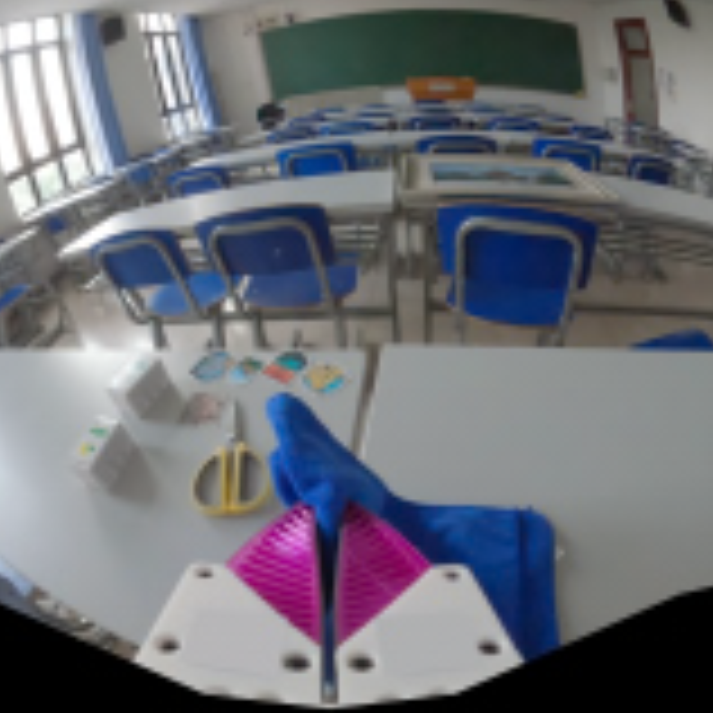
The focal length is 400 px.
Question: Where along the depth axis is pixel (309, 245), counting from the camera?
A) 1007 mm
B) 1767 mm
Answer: A

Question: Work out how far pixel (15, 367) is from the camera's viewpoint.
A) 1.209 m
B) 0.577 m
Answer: B

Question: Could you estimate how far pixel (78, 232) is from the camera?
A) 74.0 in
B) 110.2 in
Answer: B

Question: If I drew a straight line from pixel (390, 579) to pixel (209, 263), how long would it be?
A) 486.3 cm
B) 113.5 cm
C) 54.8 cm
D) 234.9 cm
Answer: B

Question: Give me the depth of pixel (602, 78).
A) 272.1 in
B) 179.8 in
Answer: B

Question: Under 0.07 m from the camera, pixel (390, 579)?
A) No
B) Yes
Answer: A

